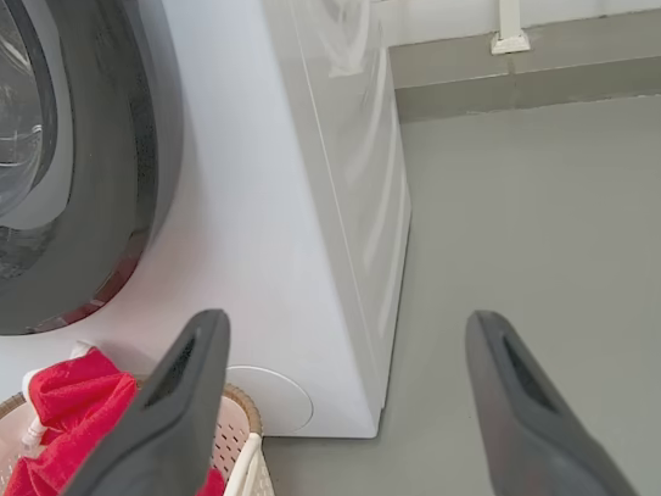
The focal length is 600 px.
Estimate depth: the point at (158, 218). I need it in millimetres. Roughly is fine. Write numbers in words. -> four hundred thirty-seven millimetres
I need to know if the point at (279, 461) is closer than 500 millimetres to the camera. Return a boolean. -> false
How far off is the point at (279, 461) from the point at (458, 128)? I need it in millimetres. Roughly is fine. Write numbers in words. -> seven hundred forty-one millimetres
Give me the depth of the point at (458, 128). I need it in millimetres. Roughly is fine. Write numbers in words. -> one thousand one hundred thirty-four millimetres
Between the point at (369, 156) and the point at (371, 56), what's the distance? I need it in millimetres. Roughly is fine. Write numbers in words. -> one hundred twenty-seven millimetres
